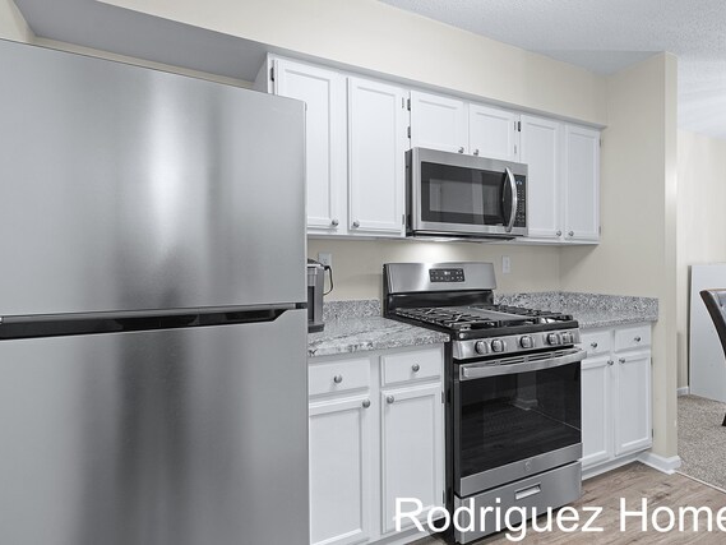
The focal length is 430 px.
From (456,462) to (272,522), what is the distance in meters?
0.90

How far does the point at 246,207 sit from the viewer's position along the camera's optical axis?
122 centimetres

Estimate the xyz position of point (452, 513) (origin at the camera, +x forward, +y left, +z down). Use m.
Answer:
(1.89, -0.39, 1.06)

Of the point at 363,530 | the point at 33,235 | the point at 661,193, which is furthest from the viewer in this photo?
the point at 661,193

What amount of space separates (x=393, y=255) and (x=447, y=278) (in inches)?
14.3

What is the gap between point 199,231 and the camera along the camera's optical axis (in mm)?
1152

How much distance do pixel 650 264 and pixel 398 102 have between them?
1838 millimetres

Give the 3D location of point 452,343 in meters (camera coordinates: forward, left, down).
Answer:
(1.88, -0.39, 0.31)

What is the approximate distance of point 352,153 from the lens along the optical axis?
209 centimetres

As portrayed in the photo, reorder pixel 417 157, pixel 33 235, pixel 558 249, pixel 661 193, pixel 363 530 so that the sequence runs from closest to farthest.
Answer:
pixel 33 235 → pixel 363 530 → pixel 417 157 → pixel 661 193 → pixel 558 249

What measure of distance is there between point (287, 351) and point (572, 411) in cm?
166

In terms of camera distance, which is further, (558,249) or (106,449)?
(558,249)

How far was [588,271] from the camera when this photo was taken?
3.06 meters

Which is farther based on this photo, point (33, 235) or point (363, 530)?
point (363, 530)

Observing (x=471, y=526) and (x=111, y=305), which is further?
(x=471, y=526)

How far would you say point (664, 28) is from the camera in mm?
2335

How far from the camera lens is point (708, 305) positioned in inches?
130

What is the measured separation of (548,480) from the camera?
2.08 meters

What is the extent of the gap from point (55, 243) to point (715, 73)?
381 centimetres

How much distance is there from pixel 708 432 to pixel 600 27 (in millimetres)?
2880

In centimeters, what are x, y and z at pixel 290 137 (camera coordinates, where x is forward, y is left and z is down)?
(130, 22, -41)

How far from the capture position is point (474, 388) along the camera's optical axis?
1.89 m

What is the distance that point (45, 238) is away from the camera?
993 millimetres
